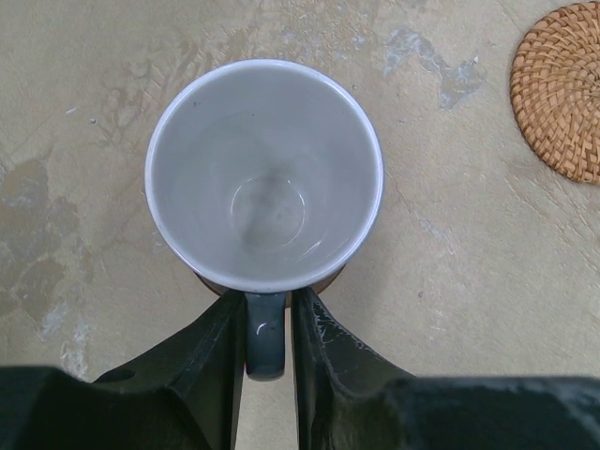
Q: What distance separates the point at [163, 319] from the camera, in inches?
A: It's 7.8 inches away.
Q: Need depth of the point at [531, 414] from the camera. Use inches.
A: Roughly 1.2 inches from the viewpoint.
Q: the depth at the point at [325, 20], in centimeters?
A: I'd estimate 22.4 centimeters.
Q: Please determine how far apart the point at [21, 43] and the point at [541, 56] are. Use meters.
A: 0.282 meters or so.
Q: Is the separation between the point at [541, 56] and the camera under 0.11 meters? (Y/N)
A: N
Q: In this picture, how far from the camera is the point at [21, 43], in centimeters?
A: Roughly 21.1 centimeters from the viewpoint.
